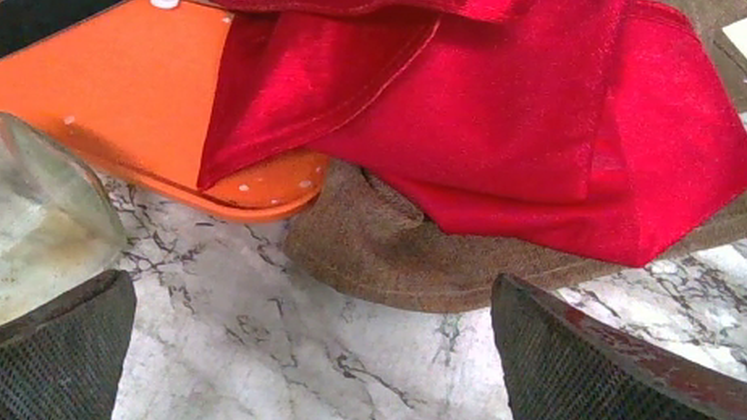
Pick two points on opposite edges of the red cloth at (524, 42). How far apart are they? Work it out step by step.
True span ≈ 19.6 cm
Edges: (228, 42), (699, 42)
Span in the image = 699 − 228 = 471 px
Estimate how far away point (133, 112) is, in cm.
27.7
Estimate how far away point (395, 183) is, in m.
0.226
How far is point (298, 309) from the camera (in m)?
0.231
